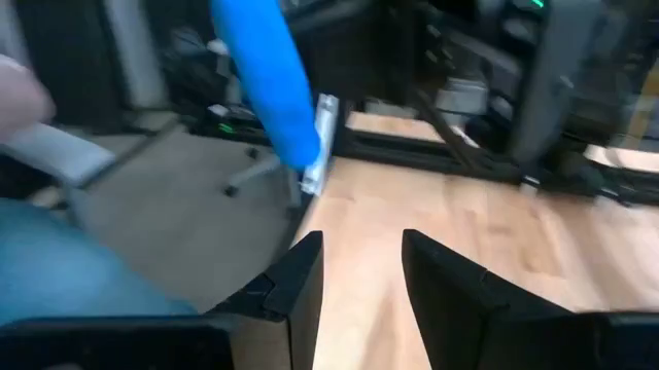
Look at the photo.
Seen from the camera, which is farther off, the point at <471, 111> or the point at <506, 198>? The point at <506, 198>.
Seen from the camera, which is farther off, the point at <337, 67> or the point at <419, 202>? The point at <419, 202>.
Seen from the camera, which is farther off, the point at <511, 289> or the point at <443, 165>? The point at <443, 165>.
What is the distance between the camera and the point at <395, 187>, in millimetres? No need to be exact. 516 mm.
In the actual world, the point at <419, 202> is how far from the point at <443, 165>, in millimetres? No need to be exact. 101 mm.
